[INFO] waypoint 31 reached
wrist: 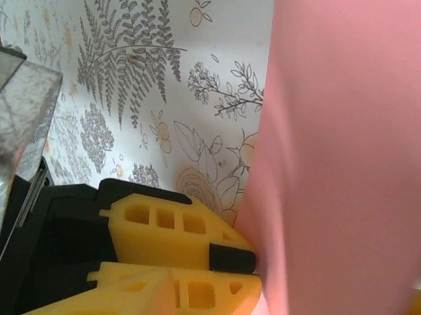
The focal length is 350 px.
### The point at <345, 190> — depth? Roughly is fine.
10 cm

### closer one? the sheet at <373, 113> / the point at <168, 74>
the sheet at <373, 113>

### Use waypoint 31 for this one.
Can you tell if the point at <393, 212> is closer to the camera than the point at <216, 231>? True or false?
true

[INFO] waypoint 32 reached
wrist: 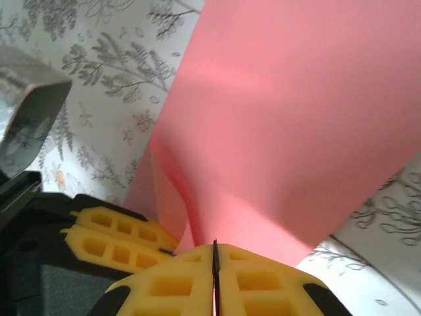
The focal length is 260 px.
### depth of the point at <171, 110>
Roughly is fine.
13 cm

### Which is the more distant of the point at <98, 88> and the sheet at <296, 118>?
the point at <98, 88>

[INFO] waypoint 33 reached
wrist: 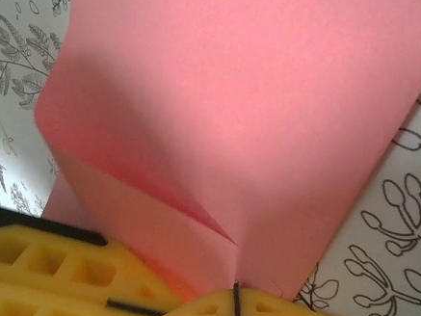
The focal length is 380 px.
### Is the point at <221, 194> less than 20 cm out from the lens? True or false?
true

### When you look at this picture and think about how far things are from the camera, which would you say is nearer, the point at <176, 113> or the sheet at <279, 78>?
the sheet at <279, 78>

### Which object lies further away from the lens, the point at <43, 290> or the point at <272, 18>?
the point at <43, 290>

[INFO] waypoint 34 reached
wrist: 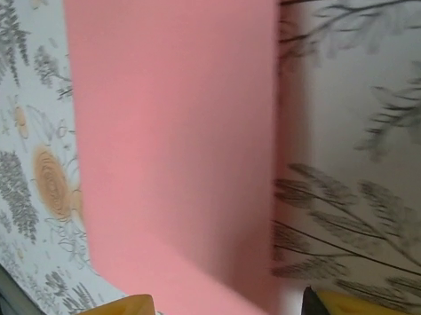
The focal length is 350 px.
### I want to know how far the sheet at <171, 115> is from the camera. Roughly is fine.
11 cm

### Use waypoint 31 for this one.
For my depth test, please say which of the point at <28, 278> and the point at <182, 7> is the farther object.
the point at <182, 7>

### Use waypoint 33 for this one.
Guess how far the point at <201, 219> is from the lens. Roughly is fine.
9 cm

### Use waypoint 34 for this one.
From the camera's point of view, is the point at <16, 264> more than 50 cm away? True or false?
false

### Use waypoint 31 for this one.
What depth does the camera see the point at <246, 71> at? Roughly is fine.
13 cm

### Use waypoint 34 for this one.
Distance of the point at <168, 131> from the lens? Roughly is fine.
11 cm

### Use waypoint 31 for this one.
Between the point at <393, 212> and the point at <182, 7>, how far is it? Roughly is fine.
12 cm

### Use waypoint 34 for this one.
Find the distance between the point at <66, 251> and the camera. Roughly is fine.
20 cm

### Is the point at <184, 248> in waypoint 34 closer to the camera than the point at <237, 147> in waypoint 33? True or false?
false

